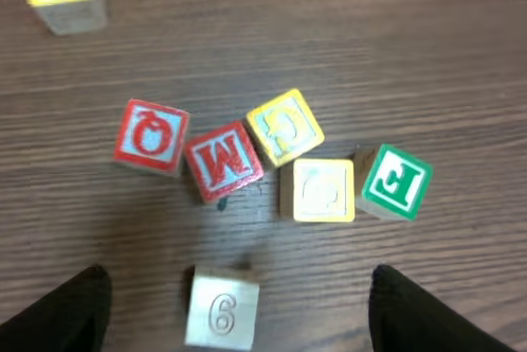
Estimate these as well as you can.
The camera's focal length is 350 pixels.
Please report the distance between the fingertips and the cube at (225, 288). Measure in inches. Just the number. 2.6
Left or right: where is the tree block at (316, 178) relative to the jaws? right
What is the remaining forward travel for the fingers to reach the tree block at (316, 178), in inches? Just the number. 2.9
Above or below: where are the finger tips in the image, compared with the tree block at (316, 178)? below
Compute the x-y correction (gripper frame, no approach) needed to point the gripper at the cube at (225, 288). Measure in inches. left by 0.1, then down by 1.9
